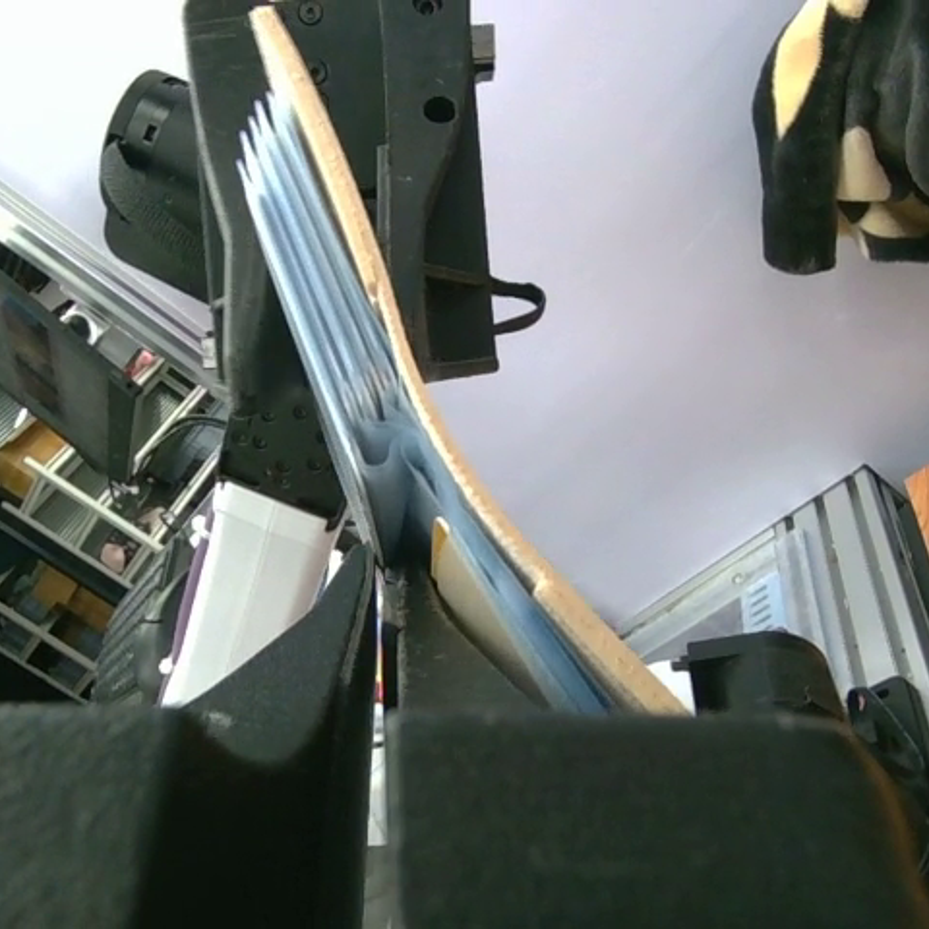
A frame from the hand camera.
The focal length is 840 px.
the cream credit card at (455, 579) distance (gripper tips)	3.1 cm
